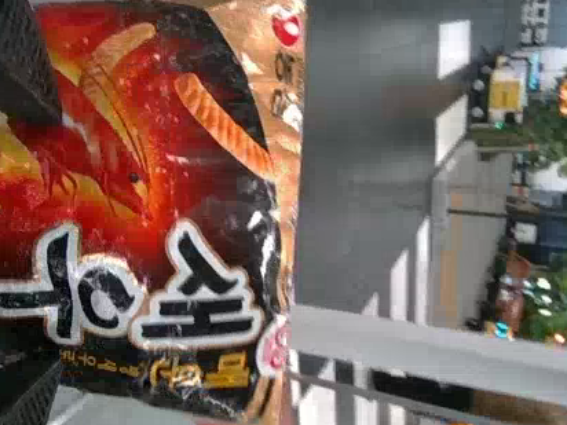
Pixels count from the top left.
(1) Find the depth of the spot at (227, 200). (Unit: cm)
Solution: 17.8 cm
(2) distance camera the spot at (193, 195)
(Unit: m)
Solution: 0.174 m
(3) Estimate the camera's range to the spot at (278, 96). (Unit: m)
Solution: 0.202 m
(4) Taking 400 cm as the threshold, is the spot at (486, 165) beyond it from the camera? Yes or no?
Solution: Yes
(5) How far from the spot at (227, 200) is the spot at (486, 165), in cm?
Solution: 698.3 cm
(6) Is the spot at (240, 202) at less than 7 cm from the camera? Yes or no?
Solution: No
